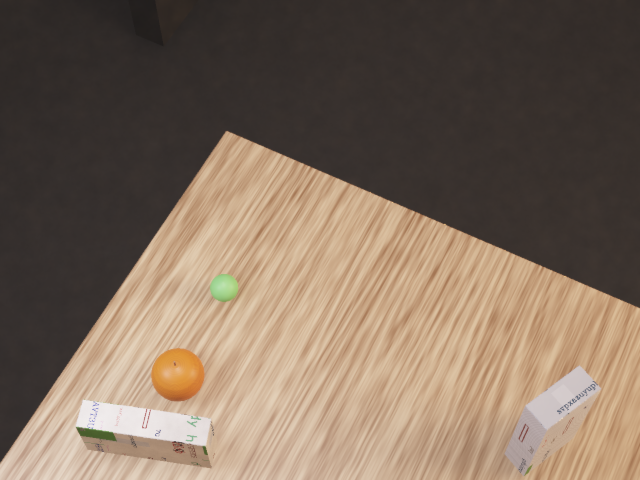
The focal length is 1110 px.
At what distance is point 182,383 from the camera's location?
146.2 cm

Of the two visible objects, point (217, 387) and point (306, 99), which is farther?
point (306, 99)

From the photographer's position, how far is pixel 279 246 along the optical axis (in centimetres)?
163.0

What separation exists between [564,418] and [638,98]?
5.658ft

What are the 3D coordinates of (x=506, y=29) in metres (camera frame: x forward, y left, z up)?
(2.975, -0.498, 0.563)

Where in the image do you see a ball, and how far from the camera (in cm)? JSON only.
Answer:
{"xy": [224, 287], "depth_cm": 155.4}

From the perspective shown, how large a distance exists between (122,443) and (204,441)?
0.381ft

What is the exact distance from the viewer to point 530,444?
137.5 centimetres

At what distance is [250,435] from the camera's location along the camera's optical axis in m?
1.486

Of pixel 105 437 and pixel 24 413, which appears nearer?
pixel 105 437

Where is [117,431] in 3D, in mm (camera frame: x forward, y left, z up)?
(1397, 254, -240)

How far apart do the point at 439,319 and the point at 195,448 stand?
397 mm

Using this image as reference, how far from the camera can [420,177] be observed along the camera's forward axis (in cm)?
274.0

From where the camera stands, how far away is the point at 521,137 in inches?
110.23

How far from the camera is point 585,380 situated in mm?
1338

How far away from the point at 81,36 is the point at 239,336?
5.397 feet

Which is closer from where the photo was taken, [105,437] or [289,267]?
[105,437]

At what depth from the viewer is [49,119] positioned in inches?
111.35
